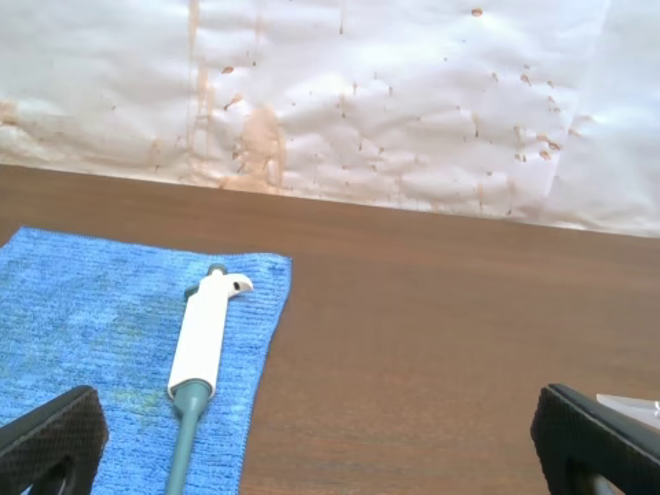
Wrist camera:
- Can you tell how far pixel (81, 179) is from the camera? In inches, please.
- 23.9 in
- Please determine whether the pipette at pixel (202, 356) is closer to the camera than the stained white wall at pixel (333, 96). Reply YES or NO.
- YES
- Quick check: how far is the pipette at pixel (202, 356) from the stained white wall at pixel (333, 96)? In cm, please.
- 38.2 cm
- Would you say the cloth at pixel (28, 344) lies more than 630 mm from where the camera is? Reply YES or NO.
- NO
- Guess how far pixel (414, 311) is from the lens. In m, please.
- 0.423 m
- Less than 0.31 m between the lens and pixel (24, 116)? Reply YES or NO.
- NO
